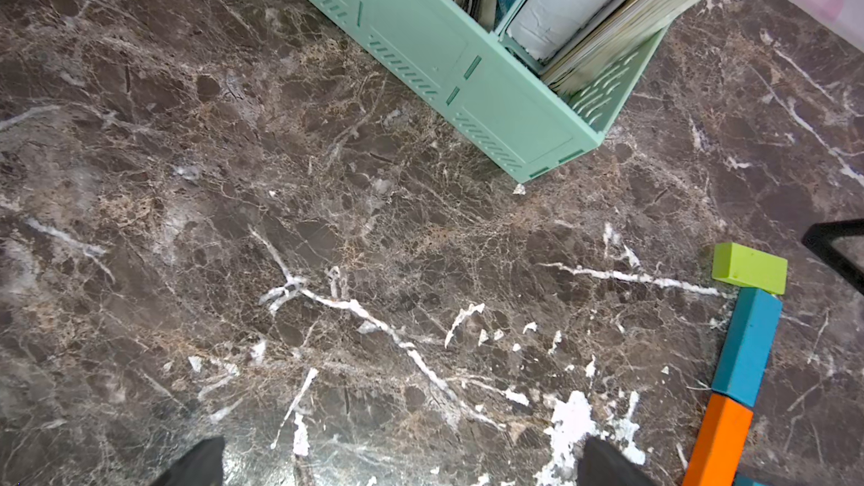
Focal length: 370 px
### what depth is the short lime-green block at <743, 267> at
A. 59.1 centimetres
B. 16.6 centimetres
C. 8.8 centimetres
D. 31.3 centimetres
D

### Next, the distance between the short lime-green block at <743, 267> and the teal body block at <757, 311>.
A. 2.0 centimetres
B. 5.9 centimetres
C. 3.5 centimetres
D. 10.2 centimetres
C

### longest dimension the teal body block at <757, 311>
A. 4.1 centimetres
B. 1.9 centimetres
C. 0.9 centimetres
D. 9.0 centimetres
D

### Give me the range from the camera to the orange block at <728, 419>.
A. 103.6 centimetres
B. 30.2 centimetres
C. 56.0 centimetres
B

